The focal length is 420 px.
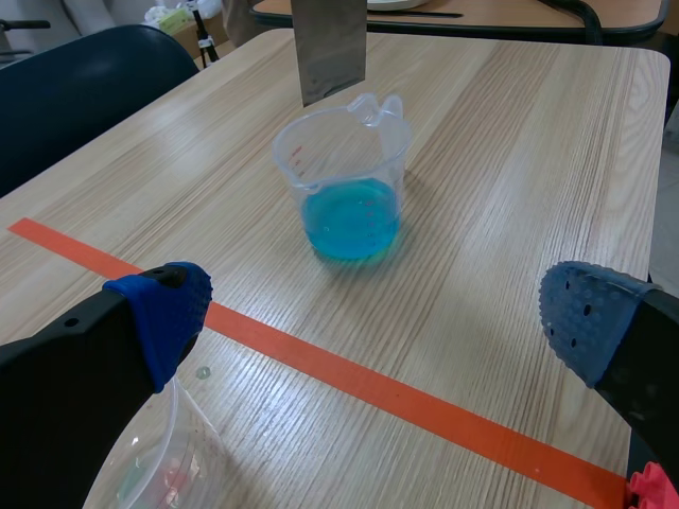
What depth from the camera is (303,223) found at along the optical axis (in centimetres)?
30.8

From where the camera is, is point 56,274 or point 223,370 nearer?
point 223,370

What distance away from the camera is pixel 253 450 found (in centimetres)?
23.3

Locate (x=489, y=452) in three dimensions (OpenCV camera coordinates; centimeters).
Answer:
(7.6, 9.8, 21.5)

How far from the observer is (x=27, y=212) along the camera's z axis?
43.2 cm

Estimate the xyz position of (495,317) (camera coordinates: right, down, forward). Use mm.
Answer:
(99, 35, 270)

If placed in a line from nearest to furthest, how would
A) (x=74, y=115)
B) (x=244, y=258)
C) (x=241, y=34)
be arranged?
(x=244, y=258), (x=74, y=115), (x=241, y=34)

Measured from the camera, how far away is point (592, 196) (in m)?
0.335

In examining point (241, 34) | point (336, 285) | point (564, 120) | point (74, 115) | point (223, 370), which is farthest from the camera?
point (241, 34)

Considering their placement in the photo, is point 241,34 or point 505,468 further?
point 241,34

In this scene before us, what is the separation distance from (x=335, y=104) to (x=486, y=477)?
42.7cm

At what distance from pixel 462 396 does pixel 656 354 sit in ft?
0.568

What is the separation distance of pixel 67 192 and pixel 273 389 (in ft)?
1.165

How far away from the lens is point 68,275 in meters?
0.357

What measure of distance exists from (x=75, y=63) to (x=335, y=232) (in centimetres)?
52.2

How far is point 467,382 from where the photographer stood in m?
0.243

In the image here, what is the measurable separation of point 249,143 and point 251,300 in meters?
0.227

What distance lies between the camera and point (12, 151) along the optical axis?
0.516 meters

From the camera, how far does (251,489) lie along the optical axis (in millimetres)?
219

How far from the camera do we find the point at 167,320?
0.307 ft

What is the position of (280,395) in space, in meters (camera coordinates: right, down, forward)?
(-0.038, 0.080, 0.253)

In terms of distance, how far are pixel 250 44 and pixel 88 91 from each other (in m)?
0.262
